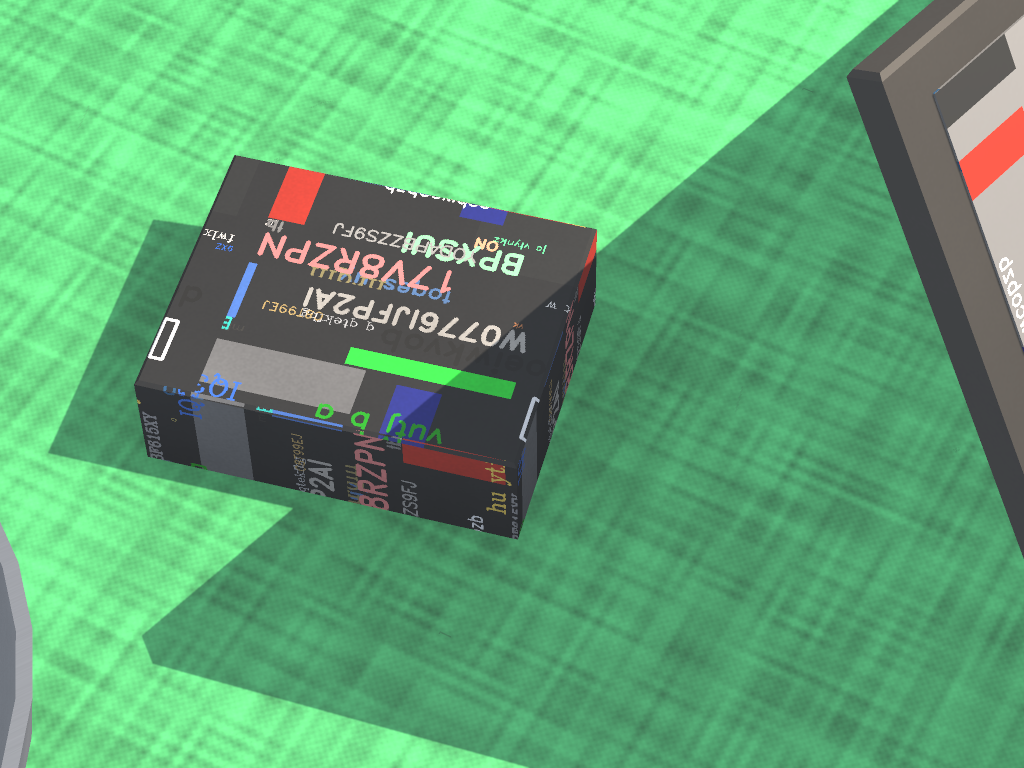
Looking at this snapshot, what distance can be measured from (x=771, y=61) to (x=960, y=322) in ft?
0.731

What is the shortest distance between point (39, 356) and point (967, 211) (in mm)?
248

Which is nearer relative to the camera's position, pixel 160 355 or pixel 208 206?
pixel 160 355

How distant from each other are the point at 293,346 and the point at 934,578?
0.469ft

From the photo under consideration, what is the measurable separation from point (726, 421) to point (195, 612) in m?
0.122

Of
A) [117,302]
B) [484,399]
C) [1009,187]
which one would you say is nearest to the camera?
[1009,187]

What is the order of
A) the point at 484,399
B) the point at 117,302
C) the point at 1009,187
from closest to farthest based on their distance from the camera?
the point at 1009,187
the point at 484,399
the point at 117,302

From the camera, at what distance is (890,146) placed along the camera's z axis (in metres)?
0.479

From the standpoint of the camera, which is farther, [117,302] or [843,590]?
[117,302]

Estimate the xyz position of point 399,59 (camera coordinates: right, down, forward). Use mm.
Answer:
(-27, -78, 710)

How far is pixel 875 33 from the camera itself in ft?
2.339

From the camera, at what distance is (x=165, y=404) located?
62.2 cm

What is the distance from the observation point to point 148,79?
27.82 inches

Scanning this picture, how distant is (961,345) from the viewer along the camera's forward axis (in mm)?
500

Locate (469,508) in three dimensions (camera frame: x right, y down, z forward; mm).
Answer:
(-9, 26, 621)

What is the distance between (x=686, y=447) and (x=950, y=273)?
0.521 feet

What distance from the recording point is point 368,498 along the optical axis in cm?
62.9

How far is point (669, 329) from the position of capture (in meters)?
0.660

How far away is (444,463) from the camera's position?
61.1 centimetres

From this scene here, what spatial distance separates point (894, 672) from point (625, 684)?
0.055 m

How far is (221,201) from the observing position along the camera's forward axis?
0.647 meters

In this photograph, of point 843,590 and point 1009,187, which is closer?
point 1009,187

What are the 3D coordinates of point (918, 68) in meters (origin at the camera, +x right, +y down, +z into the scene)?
(0.065, -0.051, 0.475)
